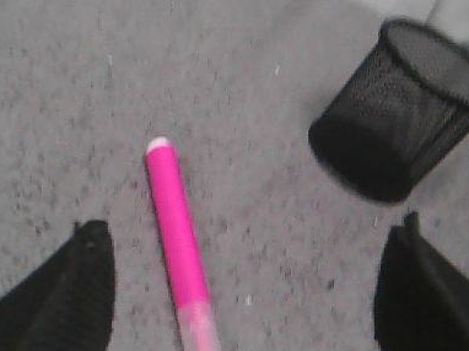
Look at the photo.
How far is the slim magenta-pink pen at column 181, row 279 from the fingertips, broken down into sideways, up-down and forward-back?

3.0 cm left, 10.2 cm down, 13.0 cm forward.

